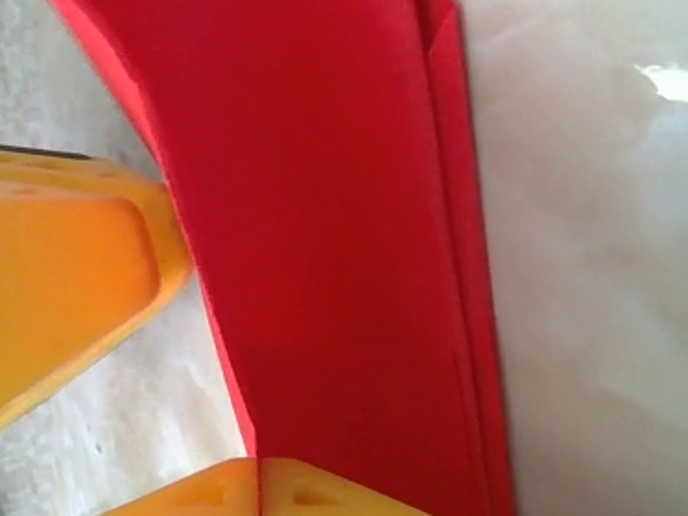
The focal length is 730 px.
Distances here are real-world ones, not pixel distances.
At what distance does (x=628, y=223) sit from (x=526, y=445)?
0.093ft

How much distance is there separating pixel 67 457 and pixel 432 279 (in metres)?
0.22

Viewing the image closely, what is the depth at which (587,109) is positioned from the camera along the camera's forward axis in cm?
7.4

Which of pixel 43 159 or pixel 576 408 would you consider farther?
pixel 43 159

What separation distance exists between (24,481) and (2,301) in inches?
11.48

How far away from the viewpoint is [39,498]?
1.013 feet

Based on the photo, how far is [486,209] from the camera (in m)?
0.09

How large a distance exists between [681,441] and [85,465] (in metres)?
0.21

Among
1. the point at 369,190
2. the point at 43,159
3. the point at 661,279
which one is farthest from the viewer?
the point at 43,159

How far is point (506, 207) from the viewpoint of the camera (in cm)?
8.4

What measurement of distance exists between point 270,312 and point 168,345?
7.8 cm

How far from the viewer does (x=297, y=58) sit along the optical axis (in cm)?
9.6

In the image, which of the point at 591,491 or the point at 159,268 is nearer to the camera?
the point at 591,491

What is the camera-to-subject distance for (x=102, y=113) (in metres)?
0.19

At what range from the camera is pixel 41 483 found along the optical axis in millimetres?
302

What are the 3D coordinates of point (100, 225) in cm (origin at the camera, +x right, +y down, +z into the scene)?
(-3.3, -0.4, 9.4)

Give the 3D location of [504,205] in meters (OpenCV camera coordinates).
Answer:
(0.018, -0.006, 0.084)

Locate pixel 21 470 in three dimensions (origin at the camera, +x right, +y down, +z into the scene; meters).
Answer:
(-0.155, 0.103, 0.339)

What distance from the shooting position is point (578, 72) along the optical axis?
74mm

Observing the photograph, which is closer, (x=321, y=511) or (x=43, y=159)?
(x=321, y=511)

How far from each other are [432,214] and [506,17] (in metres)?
0.02

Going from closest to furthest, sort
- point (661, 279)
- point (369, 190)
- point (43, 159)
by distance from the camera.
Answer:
point (661, 279), point (369, 190), point (43, 159)

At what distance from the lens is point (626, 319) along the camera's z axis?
0.07 meters
